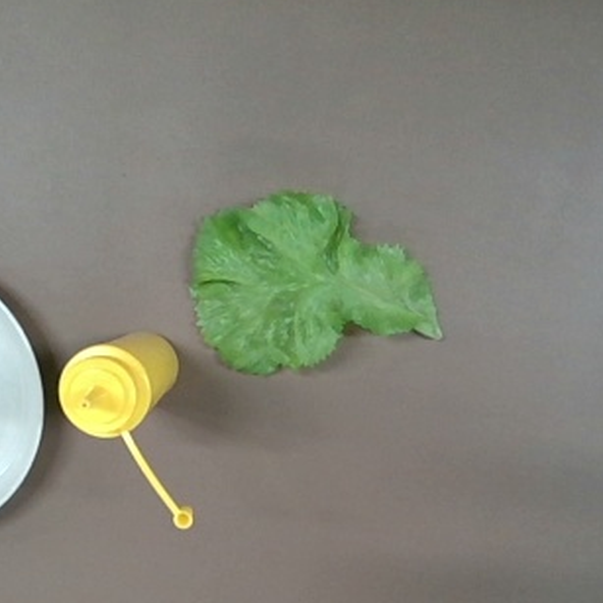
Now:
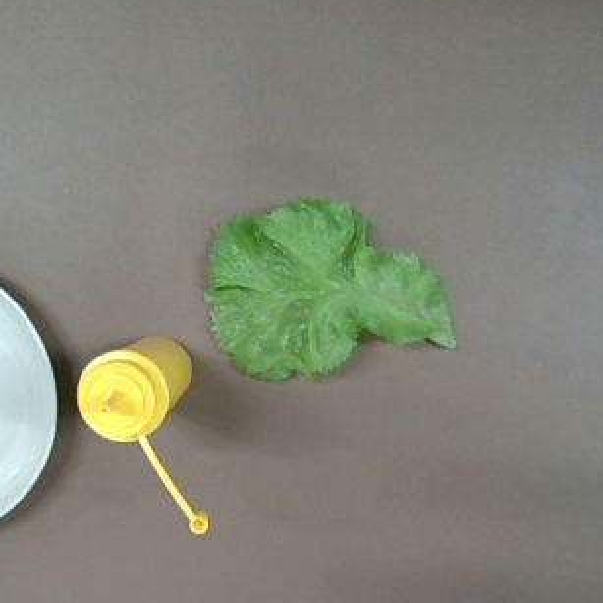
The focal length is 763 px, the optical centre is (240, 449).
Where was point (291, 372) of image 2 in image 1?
[277, 365]
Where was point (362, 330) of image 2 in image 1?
[347, 323]
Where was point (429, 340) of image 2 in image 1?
[415, 332]
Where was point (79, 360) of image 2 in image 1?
[64, 356]
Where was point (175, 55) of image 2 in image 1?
[155, 50]
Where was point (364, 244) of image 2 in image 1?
[348, 236]
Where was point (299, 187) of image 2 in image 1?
[282, 180]
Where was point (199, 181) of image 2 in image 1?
[181, 176]
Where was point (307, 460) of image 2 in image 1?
[295, 454]
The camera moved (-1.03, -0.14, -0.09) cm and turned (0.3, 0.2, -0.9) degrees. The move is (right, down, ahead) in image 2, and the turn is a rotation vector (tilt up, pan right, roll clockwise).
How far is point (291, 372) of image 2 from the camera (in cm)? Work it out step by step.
In image 1: (277, 365)
Lens distortion: small
Without the rotation = (277, 365) rotated by (-0.3, -0.2, 0.9) degrees = (276, 370)
Disparity in x = 276 - 291 = -15 px
Pixels from centre = 276 - 240 = 36 px
Depth = (focal length × move right - pixels from centre × move ahead) / disparity = (763 × (-1.03) - 36 × (-0.09)) / (-15) = (-785.89 - (-3.24)) / (-15) = -782.65 / (-15) = 52.2 cm
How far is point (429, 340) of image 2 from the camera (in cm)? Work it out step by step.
In image 1: (415, 332)
Lens distortion: small
Without the rotation = (415, 332) rotated by (-0.3, -0.2, 0.9) degrees = (414, 339)
Disparity in x = 414 - 429 = -15 px
Pixels from centre = 414 - 240 = 174 px
Depth = (focal length × move right - pixels from centre × move ahead) / disparity = (763 × (-1.03) - 174 × (-0.09)) / (-15) = (-785.89 - (-15.66)) / (-15) = -770.23 / (-15) = 51.3 cm
